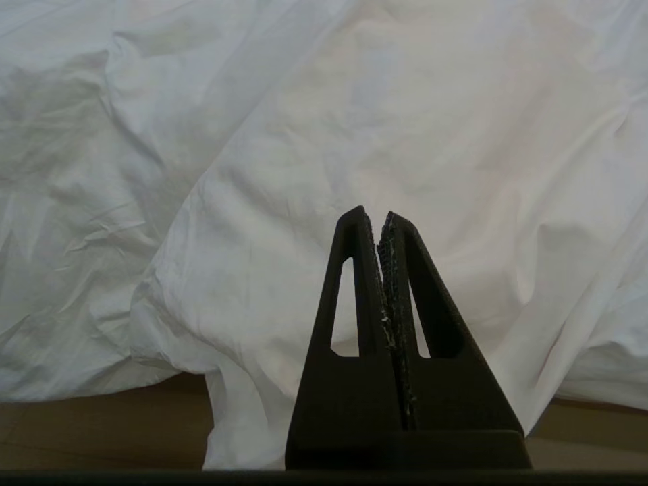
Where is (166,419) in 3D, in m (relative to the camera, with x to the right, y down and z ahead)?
(-0.279, 0.314, 0.784)

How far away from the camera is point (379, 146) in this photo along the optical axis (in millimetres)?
229

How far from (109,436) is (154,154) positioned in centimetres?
67.3

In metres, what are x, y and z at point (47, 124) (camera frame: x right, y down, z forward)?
(-0.215, -0.092, 0.348)

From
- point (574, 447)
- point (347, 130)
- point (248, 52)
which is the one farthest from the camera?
point (574, 447)

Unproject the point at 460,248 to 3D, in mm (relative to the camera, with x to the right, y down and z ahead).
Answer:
(73, 3, 230)

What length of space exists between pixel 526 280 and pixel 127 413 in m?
0.788

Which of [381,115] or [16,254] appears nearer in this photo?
[381,115]

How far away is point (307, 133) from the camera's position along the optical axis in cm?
22.4

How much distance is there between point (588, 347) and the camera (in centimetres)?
25.6

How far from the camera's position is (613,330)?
24.6 centimetres

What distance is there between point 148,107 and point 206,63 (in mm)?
62

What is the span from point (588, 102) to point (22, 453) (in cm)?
103.7

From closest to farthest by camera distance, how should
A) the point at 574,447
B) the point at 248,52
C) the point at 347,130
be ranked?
1. the point at 347,130
2. the point at 248,52
3. the point at 574,447

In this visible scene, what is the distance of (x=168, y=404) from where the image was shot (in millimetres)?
791

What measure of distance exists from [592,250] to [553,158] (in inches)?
2.53

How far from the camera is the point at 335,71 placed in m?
0.246

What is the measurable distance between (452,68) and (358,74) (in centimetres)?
6.0

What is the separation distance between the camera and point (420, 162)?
0.765 ft

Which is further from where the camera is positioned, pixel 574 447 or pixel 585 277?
pixel 574 447

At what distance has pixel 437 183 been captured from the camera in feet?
0.766

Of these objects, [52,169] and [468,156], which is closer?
[468,156]

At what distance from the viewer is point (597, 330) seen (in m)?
0.253
